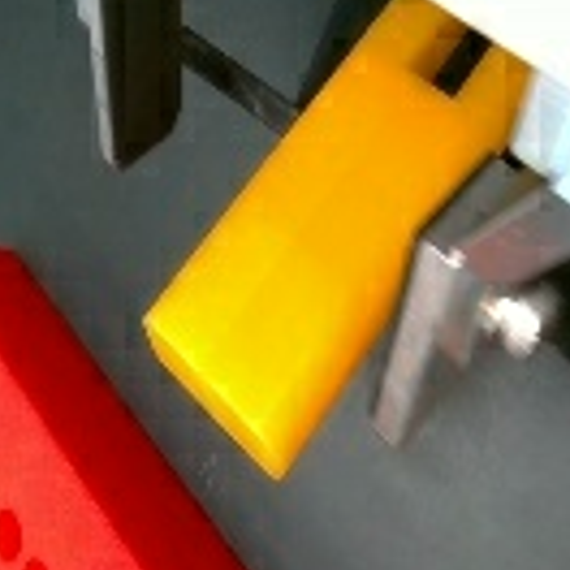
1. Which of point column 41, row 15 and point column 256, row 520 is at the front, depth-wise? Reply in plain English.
Point column 256, row 520 is in front.
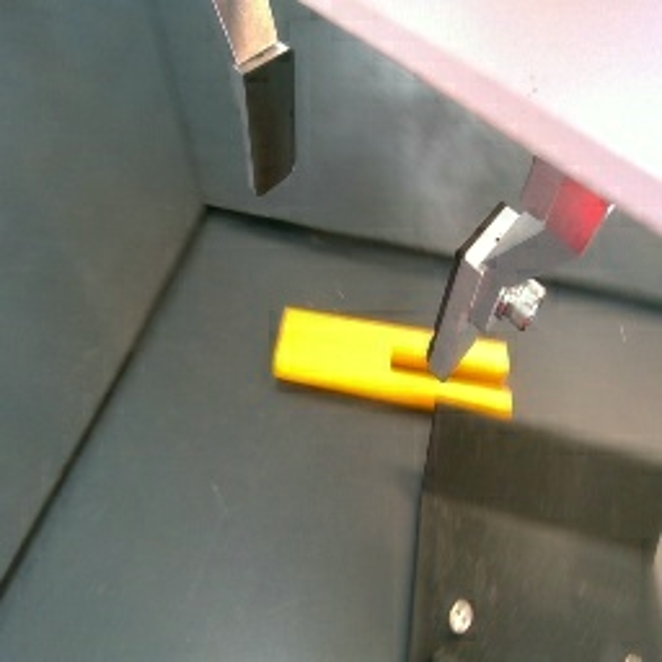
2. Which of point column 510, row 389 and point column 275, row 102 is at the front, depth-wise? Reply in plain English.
Point column 275, row 102 is in front.
